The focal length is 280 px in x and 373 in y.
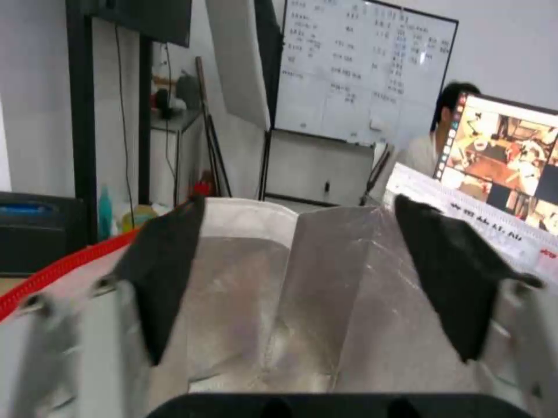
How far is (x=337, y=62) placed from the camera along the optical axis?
2665mm

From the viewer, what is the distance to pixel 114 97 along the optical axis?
1093 mm

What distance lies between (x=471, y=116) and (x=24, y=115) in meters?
1.48

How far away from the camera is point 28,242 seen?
1.847ft

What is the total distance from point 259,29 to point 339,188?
199.2cm

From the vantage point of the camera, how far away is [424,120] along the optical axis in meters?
2.95

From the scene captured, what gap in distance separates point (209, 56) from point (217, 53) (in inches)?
41.73

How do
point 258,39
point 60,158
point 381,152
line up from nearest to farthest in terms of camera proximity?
point 60,158, point 258,39, point 381,152

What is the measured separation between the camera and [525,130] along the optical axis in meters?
1.05

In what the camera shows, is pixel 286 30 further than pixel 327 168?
No

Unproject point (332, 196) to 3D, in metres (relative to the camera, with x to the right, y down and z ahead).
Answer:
(0.609, -0.113, 3.299)

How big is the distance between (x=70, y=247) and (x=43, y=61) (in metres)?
0.38

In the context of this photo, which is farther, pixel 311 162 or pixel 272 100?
pixel 311 162

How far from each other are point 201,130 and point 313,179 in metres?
1.28

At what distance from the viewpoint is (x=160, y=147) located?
5.930ft

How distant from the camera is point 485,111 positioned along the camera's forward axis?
3.662 feet

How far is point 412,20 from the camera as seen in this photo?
8.576 ft

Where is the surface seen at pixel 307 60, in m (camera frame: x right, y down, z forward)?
(0.255, -1.043, 2.638)

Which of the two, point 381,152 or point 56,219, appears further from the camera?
point 381,152

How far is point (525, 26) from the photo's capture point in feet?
8.80

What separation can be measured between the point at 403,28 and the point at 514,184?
6.511 ft

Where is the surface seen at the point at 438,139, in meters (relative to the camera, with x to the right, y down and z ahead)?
(1.011, -0.337, 1.794)

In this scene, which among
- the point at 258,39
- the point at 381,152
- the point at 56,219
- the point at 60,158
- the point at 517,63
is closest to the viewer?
the point at 56,219
